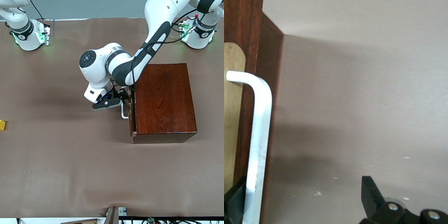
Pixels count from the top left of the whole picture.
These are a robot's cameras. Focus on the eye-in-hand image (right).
Input: the handle at (261, 137) relative to the jaws, all three axes please
Answer in centimetres.
Output: left by 3.0; up by 5.0; back by 3.3
